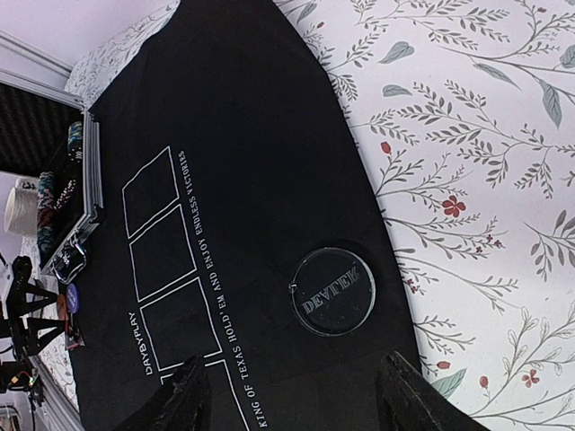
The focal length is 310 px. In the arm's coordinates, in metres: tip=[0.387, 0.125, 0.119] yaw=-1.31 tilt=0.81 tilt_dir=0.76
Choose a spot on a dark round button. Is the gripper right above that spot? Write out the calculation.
Dark round button: pixel (332, 287)
Going straight down, the gripper lands at: (366, 328)
Offset right in the image ~ -0.021 m
Offset up in the image ~ 0.028 m
Image right, in the arm's axes = (cos(yaw), sin(yaw)) = (cos(-1.31), sin(-1.31)) = (0.258, -0.966)
Image up, in the arm's axes = (-sin(yaw), cos(yaw)) = (0.966, 0.258)
Move = offset right * image right + offset up * image up = -0.021 * (0.258, -0.966) + 0.028 * (0.966, 0.258) = (0.022, 0.028) m
Goal = tip + move = (0.387, 0.125) + (0.022, 0.028) = (0.409, 0.153) m
Distance to move = sqrt(0.022**2 + 0.028**2) = 0.036 m
Lined up (within 0.02 m)? 0.036 >= 0.02, so no
